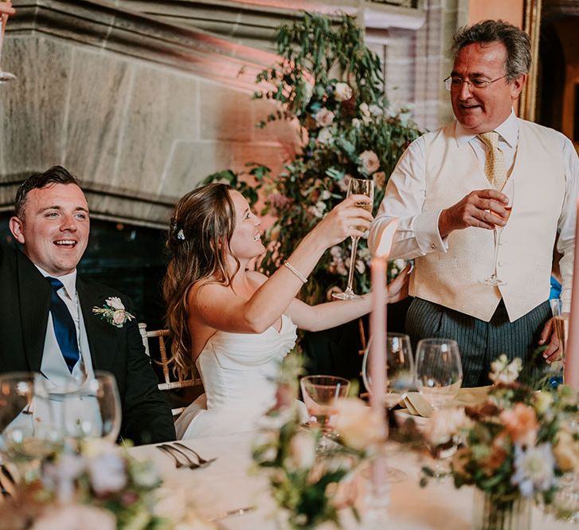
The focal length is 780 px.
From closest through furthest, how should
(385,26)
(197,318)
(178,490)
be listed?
(178,490), (197,318), (385,26)

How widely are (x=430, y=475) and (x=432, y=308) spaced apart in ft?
4.32

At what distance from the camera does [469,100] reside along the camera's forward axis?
87.1 inches

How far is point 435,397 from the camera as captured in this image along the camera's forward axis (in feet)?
4.33

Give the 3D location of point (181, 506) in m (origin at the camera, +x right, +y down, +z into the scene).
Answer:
(-0.13, 0.28, 0.90)

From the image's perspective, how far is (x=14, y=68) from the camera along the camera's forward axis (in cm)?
344

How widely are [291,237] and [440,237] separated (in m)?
1.55

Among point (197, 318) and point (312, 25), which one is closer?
point (197, 318)

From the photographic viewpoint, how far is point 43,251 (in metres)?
2.12

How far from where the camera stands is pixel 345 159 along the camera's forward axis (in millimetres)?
3498

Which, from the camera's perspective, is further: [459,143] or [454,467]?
[459,143]

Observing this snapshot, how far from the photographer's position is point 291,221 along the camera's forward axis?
3662 mm

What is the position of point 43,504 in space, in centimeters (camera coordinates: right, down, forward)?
(-26, 25, 81)

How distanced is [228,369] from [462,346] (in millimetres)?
682

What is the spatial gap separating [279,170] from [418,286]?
1846 millimetres

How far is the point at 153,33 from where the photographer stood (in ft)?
11.9

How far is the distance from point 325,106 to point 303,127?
0.22 metres

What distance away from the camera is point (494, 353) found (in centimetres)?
223

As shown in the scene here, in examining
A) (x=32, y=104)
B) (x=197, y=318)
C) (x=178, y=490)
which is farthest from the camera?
(x=32, y=104)

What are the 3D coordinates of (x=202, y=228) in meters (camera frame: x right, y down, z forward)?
(-0.25, -0.11, 2.24)

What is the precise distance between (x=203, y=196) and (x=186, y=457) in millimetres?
1012

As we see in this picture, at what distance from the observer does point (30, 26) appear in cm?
342

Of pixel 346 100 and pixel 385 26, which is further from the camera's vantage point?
pixel 385 26
